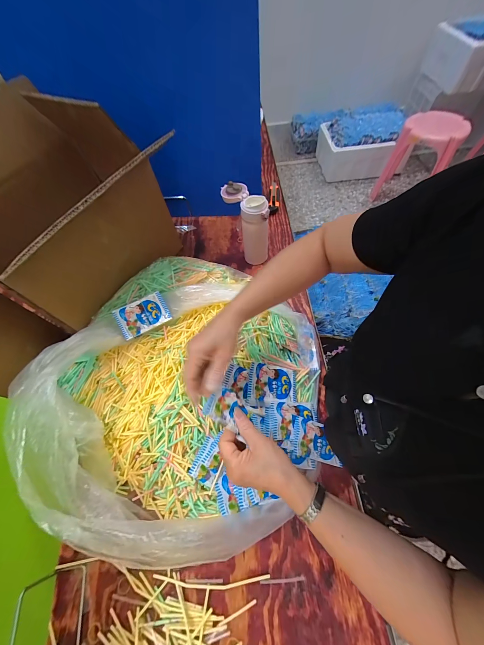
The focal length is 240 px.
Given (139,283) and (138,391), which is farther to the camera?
(139,283)

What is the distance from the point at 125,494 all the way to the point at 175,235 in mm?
655

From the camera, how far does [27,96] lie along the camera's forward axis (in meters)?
0.528

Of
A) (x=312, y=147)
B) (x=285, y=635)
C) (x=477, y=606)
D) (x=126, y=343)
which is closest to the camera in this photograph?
(x=477, y=606)

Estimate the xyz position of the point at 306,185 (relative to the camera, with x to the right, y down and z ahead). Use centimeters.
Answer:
(53.9, -114.3, 200.7)

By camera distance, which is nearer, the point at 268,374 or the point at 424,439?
the point at 424,439

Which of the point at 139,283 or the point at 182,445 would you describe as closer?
the point at 182,445

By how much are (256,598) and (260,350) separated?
388mm

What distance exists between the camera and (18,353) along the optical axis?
511mm

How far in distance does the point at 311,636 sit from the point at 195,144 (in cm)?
111.6

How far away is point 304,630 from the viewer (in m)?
0.353

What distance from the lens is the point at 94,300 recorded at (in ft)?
1.936

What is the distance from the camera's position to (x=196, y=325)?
21.51 inches

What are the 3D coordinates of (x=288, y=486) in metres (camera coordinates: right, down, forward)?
(0.057, 0.201, 0.296)

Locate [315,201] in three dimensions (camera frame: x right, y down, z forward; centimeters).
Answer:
(55.9, -91.8, 182.7)

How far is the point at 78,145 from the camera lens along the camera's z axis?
0.630 m

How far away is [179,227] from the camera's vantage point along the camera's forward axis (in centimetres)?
82.3

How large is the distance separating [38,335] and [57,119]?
50.1 centimetres

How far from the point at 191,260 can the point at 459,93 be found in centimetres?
200.6

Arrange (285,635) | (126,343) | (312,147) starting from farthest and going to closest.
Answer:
(312,147) > (126,343) > (285,635)

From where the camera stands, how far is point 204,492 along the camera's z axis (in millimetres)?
414

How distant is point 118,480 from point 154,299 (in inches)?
13.92

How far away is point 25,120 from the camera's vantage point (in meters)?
0.564
